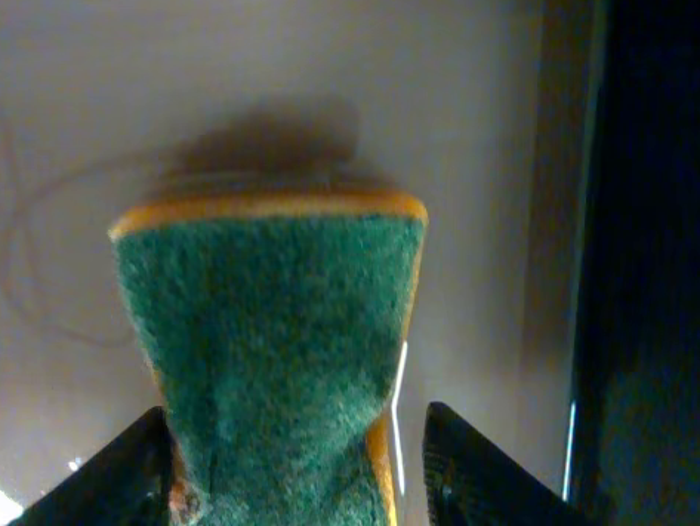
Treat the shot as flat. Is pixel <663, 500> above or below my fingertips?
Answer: below
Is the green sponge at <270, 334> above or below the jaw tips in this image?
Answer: above
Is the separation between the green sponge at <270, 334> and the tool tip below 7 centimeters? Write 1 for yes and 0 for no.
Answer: 1
